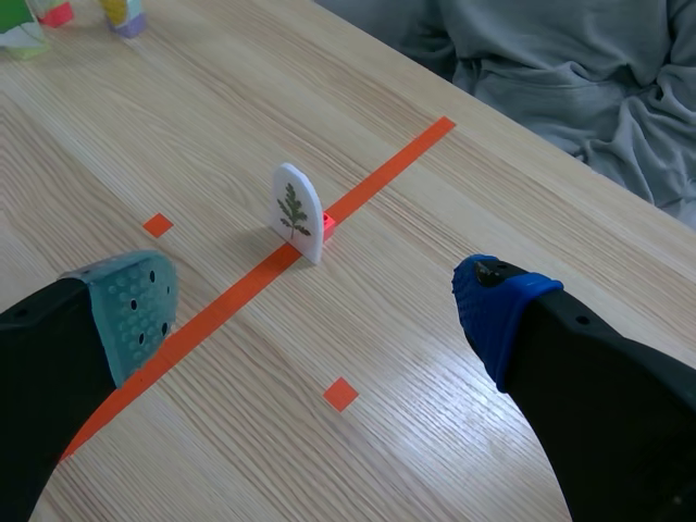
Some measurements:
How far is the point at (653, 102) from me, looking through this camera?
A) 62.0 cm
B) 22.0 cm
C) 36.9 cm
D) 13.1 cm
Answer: A
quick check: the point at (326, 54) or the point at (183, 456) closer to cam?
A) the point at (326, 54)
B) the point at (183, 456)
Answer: B
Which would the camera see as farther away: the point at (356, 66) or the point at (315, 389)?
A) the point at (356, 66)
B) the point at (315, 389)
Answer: A
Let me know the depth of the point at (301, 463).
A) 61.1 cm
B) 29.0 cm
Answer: B
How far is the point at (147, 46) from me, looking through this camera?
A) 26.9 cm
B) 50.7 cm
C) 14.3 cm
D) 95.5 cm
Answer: B
